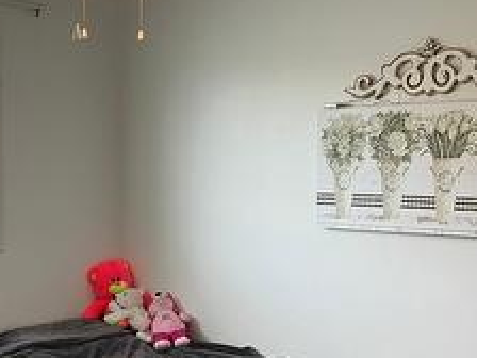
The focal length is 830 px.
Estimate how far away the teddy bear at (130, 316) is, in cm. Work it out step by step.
Edge pixels: (112, 285), (149, 342)
Actual size: about 35.8 cm
Size in pixels = sqrt((149 - 112)^2 + (342 - 285)^2) = 68 px
Distance = focal length * actual size / size in pixels = 830 * 35.8 / 68 = 437.0 cm
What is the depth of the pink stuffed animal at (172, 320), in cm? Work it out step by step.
Edge pixels: (166, 291), (166, 349)
Actual size: about 29.6 cm
Size in pixels = 349 - 291 = 58 px
Distance = focal length * actual size / size in pixels = 830 * 29.6 / 58 = 423.6 cm
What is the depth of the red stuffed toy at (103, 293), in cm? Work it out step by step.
Edge pixels: (130, 262), (82, 315)
Actual size: about 38.2 cm
Size in pixels = sqrt((130 - 82)^2 + (315 - 262)^2) = 72 px
Distance = focal length * actual size / size in pixels = 830 * 38.2 / 72 = 440.4 cm
